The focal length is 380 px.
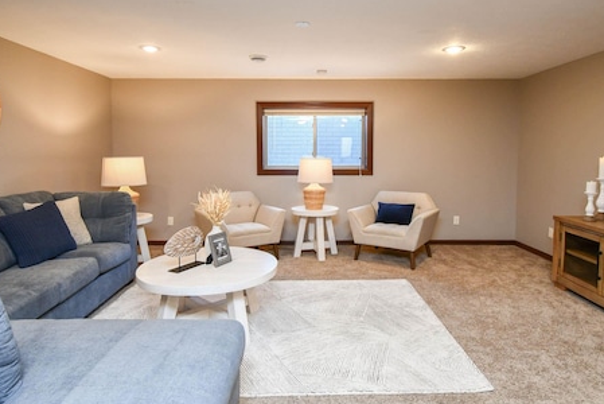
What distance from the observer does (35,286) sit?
2405mm

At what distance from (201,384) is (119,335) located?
1.90 ft

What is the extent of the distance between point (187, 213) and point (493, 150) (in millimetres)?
4234

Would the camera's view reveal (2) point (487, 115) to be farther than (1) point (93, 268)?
Yes

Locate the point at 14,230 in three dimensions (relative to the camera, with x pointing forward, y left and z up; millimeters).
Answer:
(2818, 2076, -200)

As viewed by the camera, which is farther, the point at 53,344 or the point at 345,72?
the point at 345,72

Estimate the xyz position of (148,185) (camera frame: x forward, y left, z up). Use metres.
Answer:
(5.20, 2.08, 0.24)

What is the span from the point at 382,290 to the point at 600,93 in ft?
9.34

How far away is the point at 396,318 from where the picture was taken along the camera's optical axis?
291 cm

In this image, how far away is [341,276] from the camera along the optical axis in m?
3.89

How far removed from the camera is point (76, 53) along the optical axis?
12.2 feet

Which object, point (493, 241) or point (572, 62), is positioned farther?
point (493, 241)

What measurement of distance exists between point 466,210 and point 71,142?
4.97m

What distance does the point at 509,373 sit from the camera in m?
2.19

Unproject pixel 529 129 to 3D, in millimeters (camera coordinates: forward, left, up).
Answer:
(4728, -2937, 934)

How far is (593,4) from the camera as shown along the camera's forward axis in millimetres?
2355

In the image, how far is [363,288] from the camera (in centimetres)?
353

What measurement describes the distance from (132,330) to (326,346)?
1.25 m

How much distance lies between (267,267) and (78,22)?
2.32m

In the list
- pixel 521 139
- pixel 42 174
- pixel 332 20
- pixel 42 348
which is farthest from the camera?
pixel 521 139

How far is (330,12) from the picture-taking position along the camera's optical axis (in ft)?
8.38

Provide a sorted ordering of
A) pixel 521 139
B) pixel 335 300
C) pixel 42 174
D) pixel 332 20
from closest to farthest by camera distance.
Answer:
pixel 332 20 < pixel 335 300 < pixel 42 174 < pixel 521 139

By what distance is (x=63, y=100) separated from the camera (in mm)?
4115
